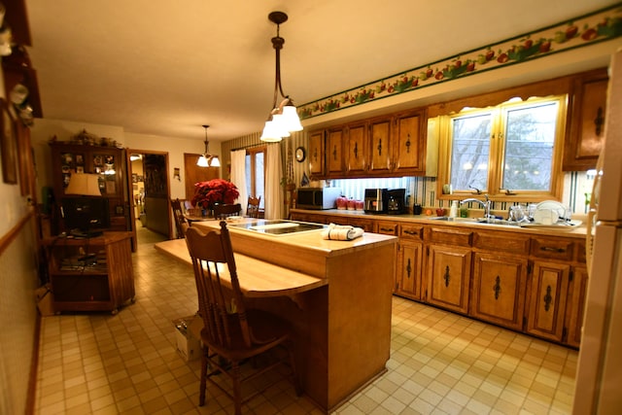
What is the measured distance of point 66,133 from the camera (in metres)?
4.84

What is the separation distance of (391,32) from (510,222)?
6.55 feet

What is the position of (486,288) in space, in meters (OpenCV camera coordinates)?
(1.60, 0.74, 2.51)

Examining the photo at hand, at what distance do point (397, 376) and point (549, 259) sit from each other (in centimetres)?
152

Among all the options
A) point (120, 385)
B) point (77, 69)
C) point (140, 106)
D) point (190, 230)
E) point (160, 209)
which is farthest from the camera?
point (160, 209)

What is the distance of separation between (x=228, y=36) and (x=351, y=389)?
2.68m

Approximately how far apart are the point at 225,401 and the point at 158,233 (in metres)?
6.74

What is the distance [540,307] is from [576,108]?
5.31 ft

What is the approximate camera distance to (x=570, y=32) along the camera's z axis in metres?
2.01

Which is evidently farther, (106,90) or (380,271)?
(106,90)

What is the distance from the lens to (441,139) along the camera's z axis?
3.31 meters

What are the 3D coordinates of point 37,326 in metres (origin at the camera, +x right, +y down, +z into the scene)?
(-2.43, 1.05, 2.45)

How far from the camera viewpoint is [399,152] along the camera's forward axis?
3.28m

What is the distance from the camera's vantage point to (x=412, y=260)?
3.01 meters

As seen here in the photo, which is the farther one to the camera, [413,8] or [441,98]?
[441,98]

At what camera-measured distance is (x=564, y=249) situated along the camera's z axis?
6.91ft

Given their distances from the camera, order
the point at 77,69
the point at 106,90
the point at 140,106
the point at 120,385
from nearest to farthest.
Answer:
the point at 120,385 → the point at 77,69 → the point at 106,90 → the point at 140,106

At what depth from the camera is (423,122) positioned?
306cm

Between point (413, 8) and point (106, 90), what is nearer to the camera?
point (413, 8)

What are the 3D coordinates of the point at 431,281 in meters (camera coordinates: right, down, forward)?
(1.26, 0.77, 2.87)

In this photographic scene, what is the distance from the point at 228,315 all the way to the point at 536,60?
3.00 meters

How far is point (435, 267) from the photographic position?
2.83 m

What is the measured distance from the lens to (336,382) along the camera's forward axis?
1.61 metres
